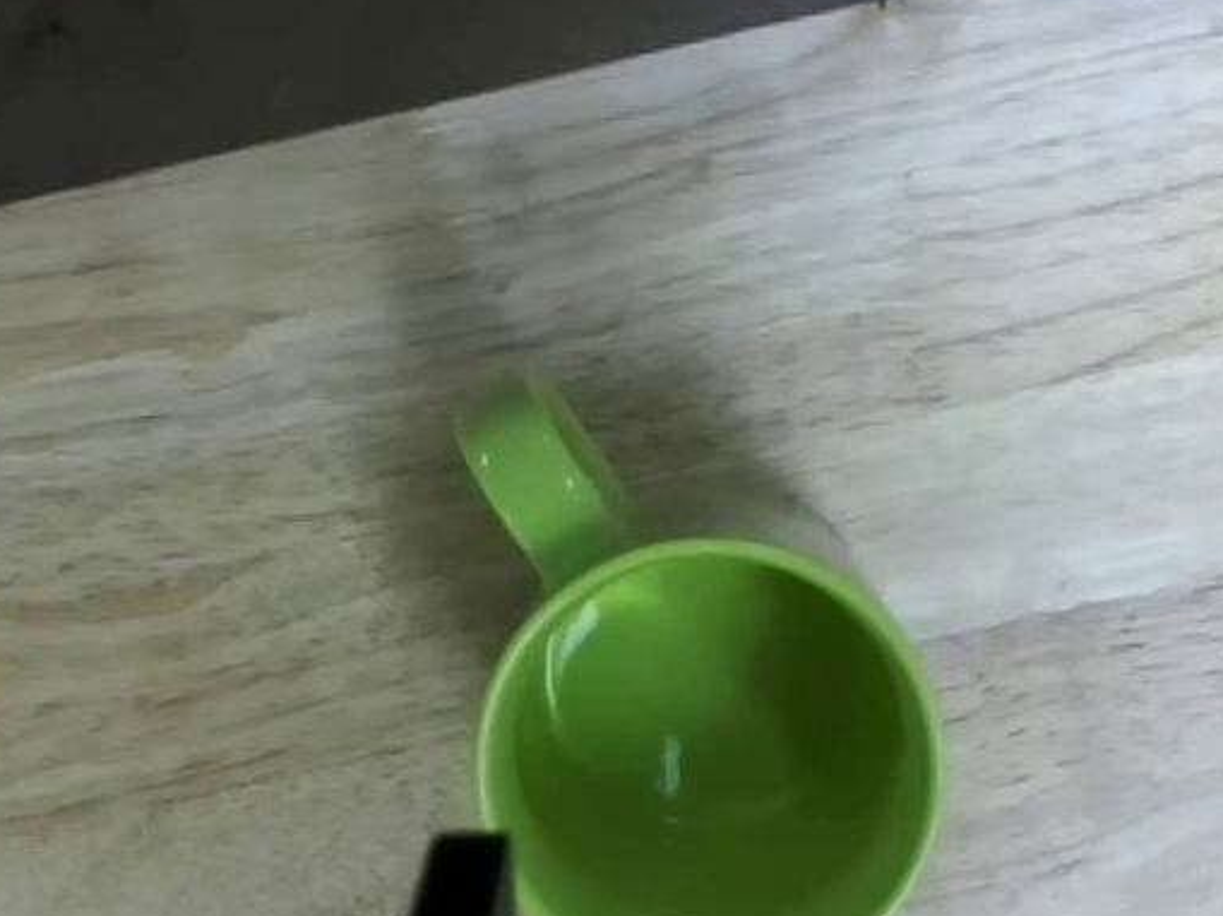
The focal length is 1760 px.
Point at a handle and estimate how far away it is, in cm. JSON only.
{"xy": [534, 460], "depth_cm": 32.1}
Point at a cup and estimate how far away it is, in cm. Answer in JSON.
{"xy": [707, 724], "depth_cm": 39.9}
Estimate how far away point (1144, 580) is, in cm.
40.2
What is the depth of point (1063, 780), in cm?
41.3
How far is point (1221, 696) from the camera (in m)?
0.41
